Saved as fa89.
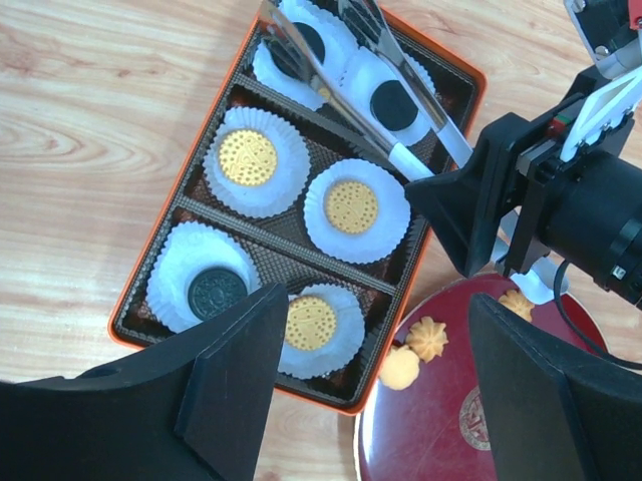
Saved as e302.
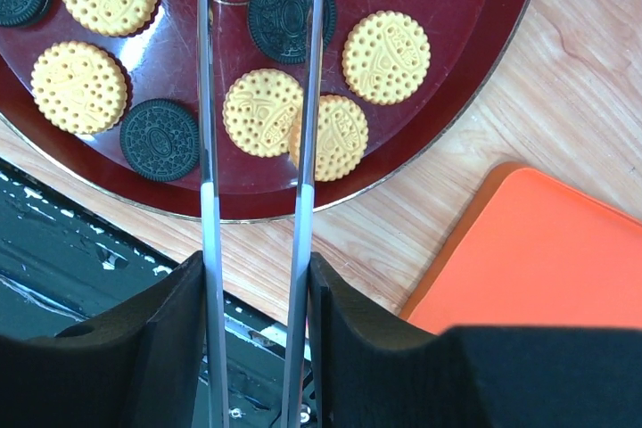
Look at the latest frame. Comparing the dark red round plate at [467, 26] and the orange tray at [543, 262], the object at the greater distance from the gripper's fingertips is the orange tray.
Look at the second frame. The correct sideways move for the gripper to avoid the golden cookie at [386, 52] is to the left.
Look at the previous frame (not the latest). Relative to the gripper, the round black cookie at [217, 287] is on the left.
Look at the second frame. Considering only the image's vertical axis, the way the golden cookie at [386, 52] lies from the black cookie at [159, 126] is up.
